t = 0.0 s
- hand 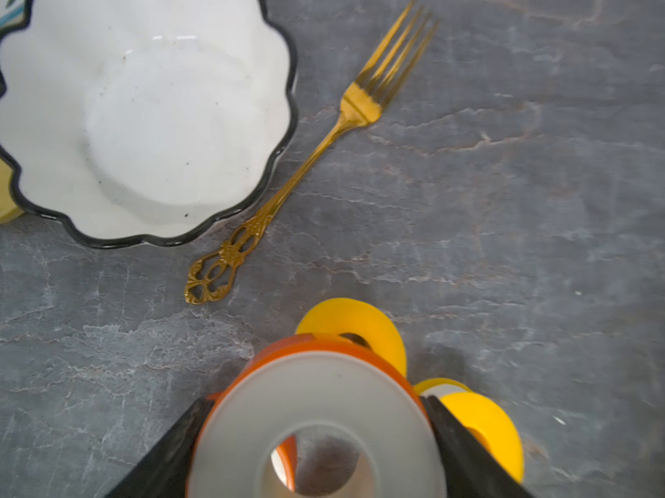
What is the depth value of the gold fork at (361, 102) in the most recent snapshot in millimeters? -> 177
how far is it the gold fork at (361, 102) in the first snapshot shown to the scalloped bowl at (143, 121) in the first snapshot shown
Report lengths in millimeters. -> 131
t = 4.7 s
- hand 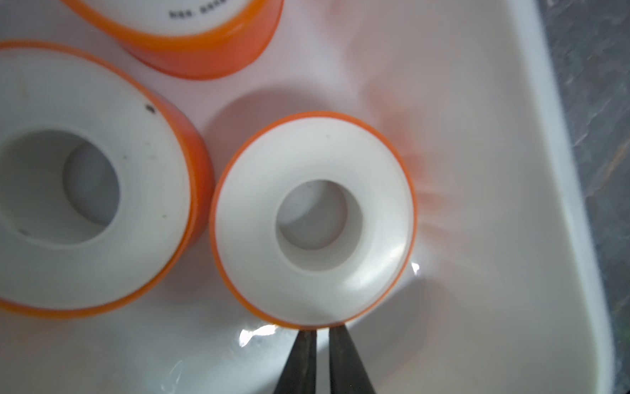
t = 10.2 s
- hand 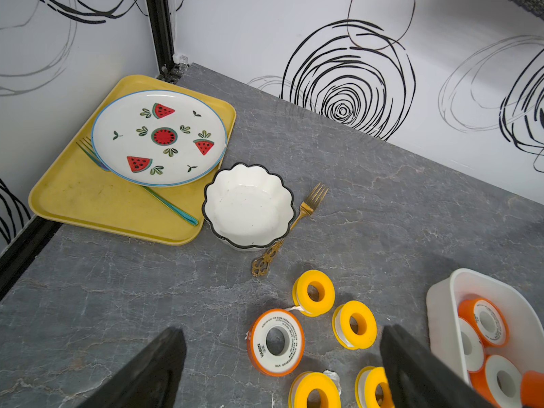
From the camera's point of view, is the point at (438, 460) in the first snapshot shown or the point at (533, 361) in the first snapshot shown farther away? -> point at (533, 361) in the first snapshot shown
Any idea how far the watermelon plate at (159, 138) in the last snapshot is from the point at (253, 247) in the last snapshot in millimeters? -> 253
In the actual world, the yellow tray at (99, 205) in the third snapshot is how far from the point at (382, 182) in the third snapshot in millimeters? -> 527
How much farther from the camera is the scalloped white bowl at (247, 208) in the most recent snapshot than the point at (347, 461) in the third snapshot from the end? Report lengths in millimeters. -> 225
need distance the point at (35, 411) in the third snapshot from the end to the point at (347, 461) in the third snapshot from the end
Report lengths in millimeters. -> 175
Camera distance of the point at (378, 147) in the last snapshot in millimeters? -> 561
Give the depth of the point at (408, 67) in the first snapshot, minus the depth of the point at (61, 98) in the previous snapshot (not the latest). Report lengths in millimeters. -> 123
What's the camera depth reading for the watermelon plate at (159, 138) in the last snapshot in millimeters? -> 409
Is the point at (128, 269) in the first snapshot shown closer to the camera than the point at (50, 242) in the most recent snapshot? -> yes
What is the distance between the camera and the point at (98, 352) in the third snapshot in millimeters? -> 264
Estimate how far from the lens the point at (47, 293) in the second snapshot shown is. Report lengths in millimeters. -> 70
